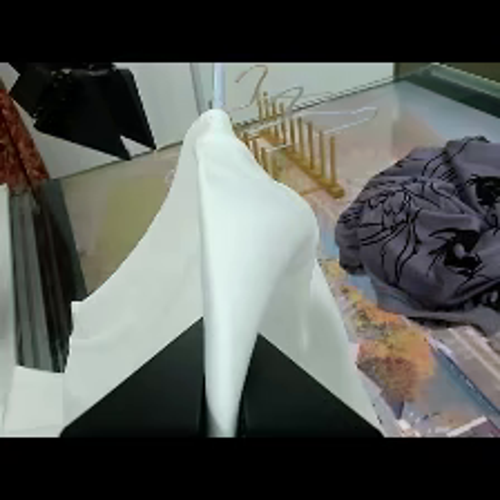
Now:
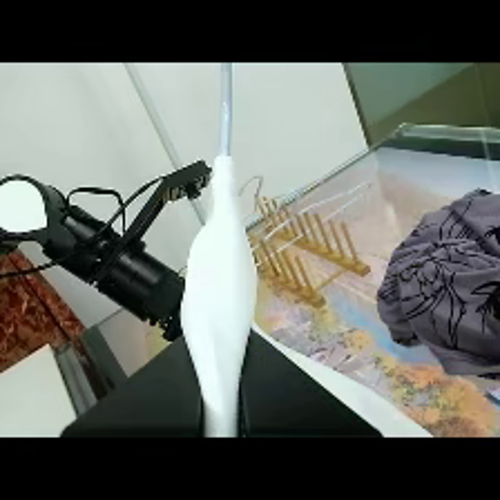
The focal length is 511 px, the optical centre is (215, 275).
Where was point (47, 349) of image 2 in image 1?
[4, 188]
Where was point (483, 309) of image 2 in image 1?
[435, 253]
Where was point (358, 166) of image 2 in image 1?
[373, 90]
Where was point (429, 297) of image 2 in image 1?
[387, 229]
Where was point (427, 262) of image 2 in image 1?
[398, 192]
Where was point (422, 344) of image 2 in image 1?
[366, 275]
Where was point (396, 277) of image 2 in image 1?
[363, 204]
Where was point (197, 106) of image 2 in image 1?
out of view
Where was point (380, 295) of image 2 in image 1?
[342, 218]
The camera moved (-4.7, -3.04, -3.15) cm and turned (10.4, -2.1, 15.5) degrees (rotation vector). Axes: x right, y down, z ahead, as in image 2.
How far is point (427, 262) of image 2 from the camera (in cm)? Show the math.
Same point in image 1: (398, 192)
Lens distortion: small
With the camera's turn undone = (398, 192) rotated by (-10.4, 2.1, -15.5) degrees = (399, 236)
Shift in x = 399 - 427 = -28 px
Pixels from centre = 399 - 215 = 184 px
Depth = (focal length * move right - pixels from centre * move ahead) / shift = (511 * (-4.7) - 184 * (-3.15)) / (-28) = (-2401.7 - (-579.6)) / (-28) = -1822.1 / (-28) = 65.1 cm
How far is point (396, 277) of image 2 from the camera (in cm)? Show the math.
Same point in image 1: (363, 204)
Lens distortion: small
With the camera's turn undone = (363, 204) rotated by (-10.4, 2.1, -15.5) degrees = (369, 257)
Shift in x = 369 - 396 = -27 px
Pixels from centre = 369 - 215 = 154 px
Depth = (focal length * move right - pixels from centre * move ahead) / shift = (511 * (-4.7) - 154 * (-3.15)) / (-27) = (-2401.7 - (-485.1)) / (-27) = -1916.6 / (-27) = 71.0 cm
